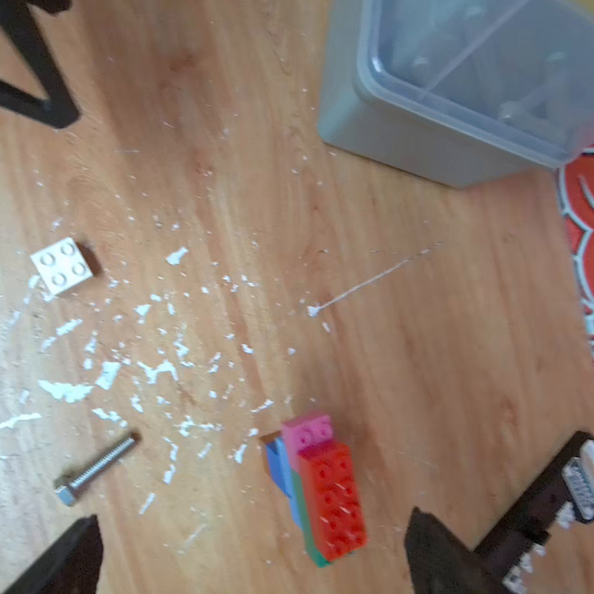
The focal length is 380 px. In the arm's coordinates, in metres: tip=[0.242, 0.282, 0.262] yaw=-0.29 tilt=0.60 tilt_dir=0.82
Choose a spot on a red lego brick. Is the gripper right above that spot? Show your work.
Red lego brick: at (322, 494)
Going straight down, the gripper lands at: (176, 401)
Offset right in the image ≈ 0.084 m
Offset up in the image ≈ -0.044 m
Image right, in the arm's axes = (cos(yaw), sin(yaw)) = (cos(-0.29), sin(-0.29)) = (0.958, -0.286)
Image up, in the arm's axes = (-sin(yaw), cos(yaw)) = (0.286, 0.958)
Move = offset right * image right + offset up * image up = 0.084 * (0.958, -0.286) + (-0.044) * (0.286, 0.958) = (0.068, -0.066) m
New position = tip + move = (0.242, 0.282) + (0.068, -0.066) = (0.310, 0.216) m
Length of the move = sqrt(0.068^2 + (-0.066)^2) = 0.095 m
Lined up (within 0.02 m)? 0.095 >= 0.02, so no
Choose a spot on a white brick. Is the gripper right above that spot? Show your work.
White brick: at (64, 265)
Going straight down, the gripper lands at: (176, 401)
Offset right in the image ≈ -0.090 m
Offset up in the image ≈ 0.103 m
Image right, in the arm's axes = (cos(yaw), sin(yaw)) = (cos(-0.29), sin(-0.29)) = (0.958, -0.286)
Image up, in the arm's axes = (-sin(yaw), cos(yaw)) = (0.286, 0.958)
Move = offset right * image right + offset up * image up = -0.090 * (0.958, -0.286) + 0.103 * (0.286, 0.958) = (-0.057, 0.124) m
New position = tip + move = (0.242, 0.282) + (-0.057, 0.124) = (0.185, 0.406) m
Length of the move = sqrt((-0.057)^2 + 0.124^2) = 0.136 m
Lined up (within 0.02 m)? 0.136 >= 0.02, so no
